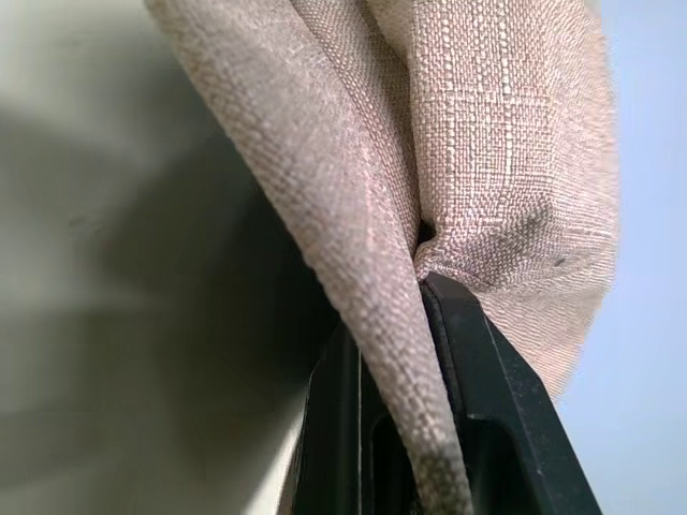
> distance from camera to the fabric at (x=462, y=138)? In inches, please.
It's 3.2in away.
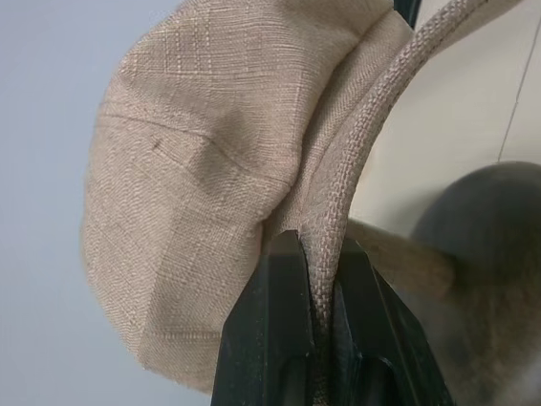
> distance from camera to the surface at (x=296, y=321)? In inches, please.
It's 2.4in away.
